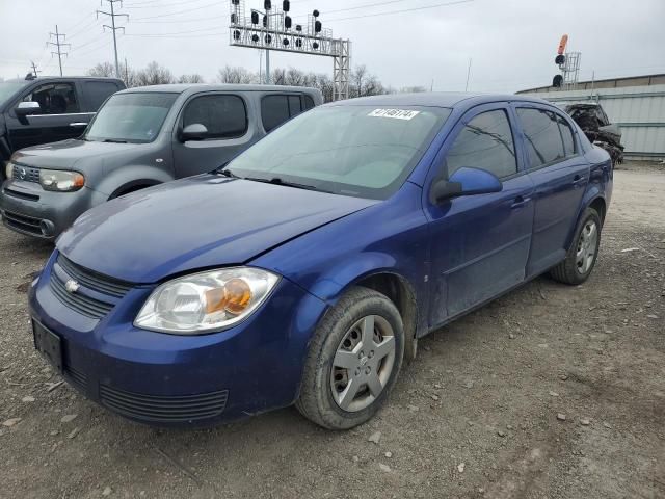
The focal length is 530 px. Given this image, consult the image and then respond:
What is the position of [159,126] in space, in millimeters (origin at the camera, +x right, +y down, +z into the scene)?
(-1897, -1350, 5816)

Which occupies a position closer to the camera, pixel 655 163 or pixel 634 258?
pixel 634 258

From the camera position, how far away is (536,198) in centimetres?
374

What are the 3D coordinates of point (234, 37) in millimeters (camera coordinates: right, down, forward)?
(-6652, -14324, 35938)

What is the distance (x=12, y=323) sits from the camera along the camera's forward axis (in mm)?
3830

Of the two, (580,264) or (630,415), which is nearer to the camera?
(630,415)

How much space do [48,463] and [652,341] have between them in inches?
151

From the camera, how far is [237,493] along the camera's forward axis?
2.25m

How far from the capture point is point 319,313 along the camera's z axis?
2.30 m

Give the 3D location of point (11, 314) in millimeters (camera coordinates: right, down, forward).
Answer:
(-2415, 489, 3996)

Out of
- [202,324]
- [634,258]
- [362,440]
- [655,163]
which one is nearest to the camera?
[202,324]

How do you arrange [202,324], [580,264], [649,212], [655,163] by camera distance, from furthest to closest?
[655,163] > [649,212] > [580,264] > [202,324]

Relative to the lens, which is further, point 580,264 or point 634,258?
point 634,258

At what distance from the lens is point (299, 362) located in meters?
2.29

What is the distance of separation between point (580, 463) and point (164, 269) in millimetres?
2075

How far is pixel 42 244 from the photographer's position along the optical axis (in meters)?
5.97

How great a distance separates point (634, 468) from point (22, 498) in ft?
8.79

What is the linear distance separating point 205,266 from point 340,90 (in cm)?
4495

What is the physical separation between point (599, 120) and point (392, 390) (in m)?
15.6

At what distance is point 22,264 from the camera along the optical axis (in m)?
5.23

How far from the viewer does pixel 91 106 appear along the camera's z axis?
807 centimetres

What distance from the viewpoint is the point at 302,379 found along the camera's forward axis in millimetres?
2355

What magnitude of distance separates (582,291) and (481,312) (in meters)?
1.18
